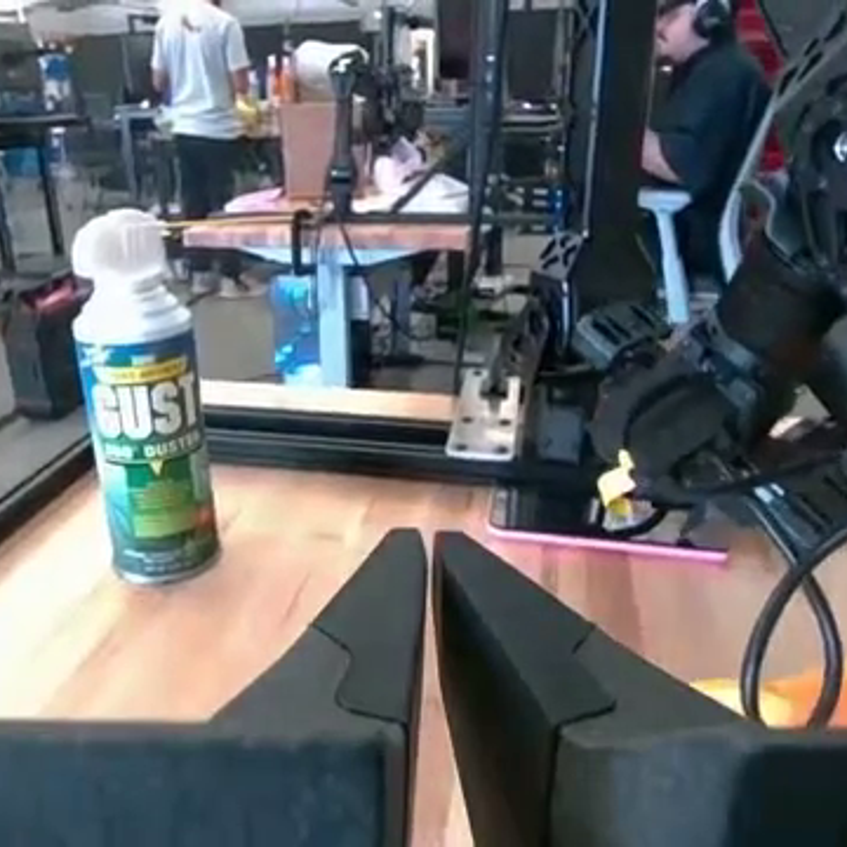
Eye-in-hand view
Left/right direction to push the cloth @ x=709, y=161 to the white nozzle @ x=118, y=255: left.
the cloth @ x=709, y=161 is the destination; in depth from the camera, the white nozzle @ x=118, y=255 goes farther
